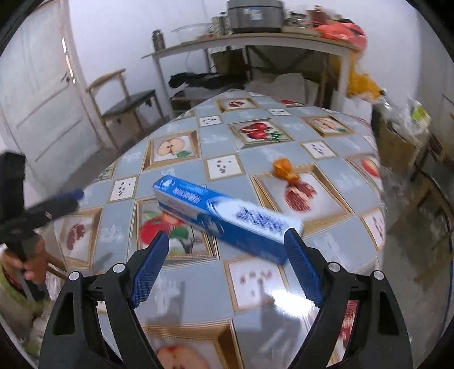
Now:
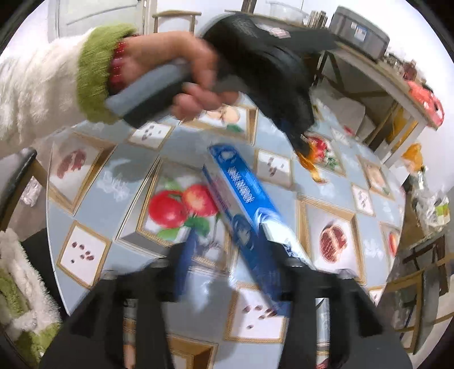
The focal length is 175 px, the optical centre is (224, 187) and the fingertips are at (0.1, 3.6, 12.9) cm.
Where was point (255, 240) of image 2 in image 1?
[221, 223]
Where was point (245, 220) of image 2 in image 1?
[204, 215]
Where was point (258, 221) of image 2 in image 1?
[212, 209]
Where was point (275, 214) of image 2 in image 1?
[222, 197]
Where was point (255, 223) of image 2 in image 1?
[211, 211]
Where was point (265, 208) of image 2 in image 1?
[211, 198]
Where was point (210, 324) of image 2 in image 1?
[217, 303]
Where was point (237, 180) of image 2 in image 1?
[183, 194]
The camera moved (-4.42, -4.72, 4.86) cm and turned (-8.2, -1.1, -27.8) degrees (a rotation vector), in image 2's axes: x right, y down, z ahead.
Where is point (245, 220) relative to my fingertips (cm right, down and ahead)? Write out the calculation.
Match in image 1: (204, 215)
Lens distortion: small
Without the rotation = (204, 215) rotated by (8.2, 1.1, 27.8) degrees = (203, 179)
Disparity in x = 203 − 245 = -42 px
Pixels from centre = 203 − 224 = -21 px
Depth = (focal length × move right − pixels from centre × move ahead) / disparity = (175 × (-4.42) − (-21) × 4.86) / (-42) = (-773.5 − (-102.06)) / (-42) = -671.44 / (-42) = 16.0 cm
Right of the camera = (x − centre x) × depth / focal length = (245 − 224) × 16.0 / 175 = 1.9 cm
Down from the camera = (y − centre y) × depth / focal length = (220 − 187) × 16.0 / 175 = 3.0 cm
From the fingertips = (right, down, depth) − fingertips = (1.9, 3.0, 16.0) − (0.1, 3.6, 12.9) = (1.8, -0.6, 3.1) cm
Is that point where the fingertips would close? no
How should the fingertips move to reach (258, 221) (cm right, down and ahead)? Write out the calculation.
Match in image 1: (212, 209)
Lens distortion: small
Without the rotation = (212, 209) rotated by (8.2, 1.1, 27.8) degrees = (212, 178)
Disparity in x = 212 − 258 = -46 px
Pixels from centre = 212 − 224 = -12 px
Depth = (focal length × move right − pixels from centre × move ahead) / disparity = (175 × (-4.42) − (-12) × 4.86) / (-46) = (-773.5 − (-58.32)) / (-46) = -715.18 / (-46) = 15.5 cm
Right of the camera = (x − centre x) × depth / focal length = (258 − 224) × 15.5 / 175 = 3.0 cm
Down from the camera = (y − centre y) × depth / focal length = (221 − 187) × 15.5 / 175 = 3.0 cm
From the fingertips = (right, down, depth) − fingertips = (3.0, 3.0, 15.5) − (0.1, 3.6, 12.9) = (2.9, -0.6, 2.6) cm
Is that point where the fingertips would close? no
